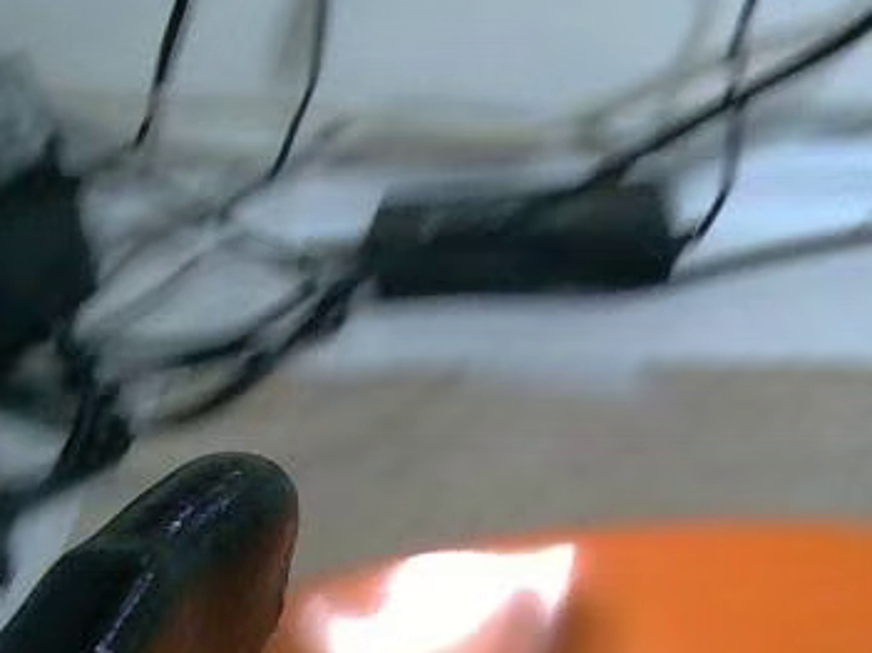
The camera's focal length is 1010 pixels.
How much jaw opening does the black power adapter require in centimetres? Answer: 4.4 cm
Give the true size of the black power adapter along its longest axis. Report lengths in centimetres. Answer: 13.9 cm
